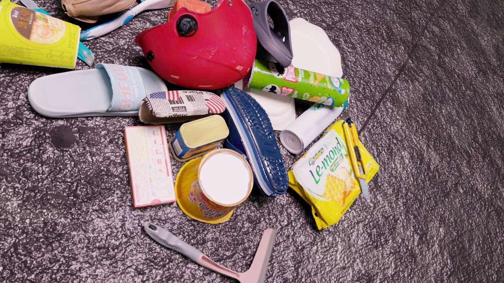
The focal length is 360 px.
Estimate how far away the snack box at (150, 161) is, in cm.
69.2
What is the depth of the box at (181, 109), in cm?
70.5
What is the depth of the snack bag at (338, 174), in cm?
84.5
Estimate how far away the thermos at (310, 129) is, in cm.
88.3
